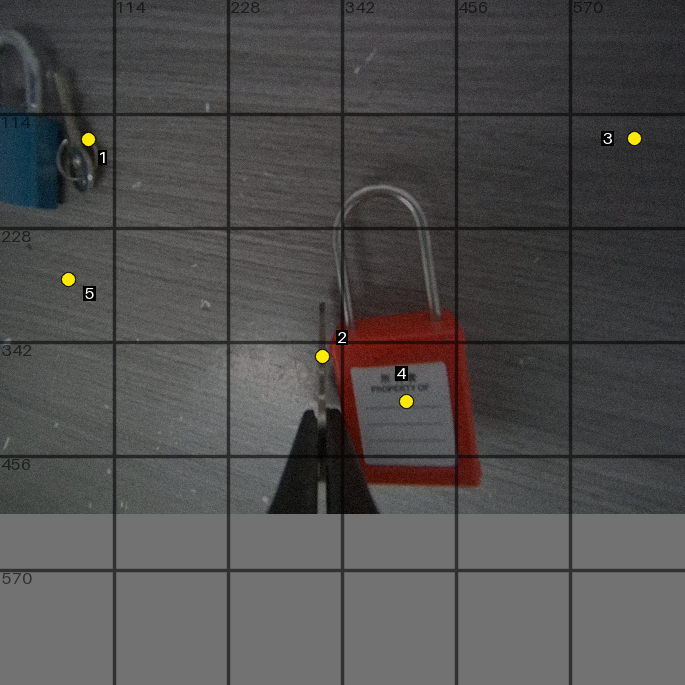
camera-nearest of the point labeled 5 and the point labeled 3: the point labeled 3
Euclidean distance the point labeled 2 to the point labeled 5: 12.4 cm
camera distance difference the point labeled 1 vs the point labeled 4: 2.8 cm
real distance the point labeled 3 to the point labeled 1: 18.8 cm
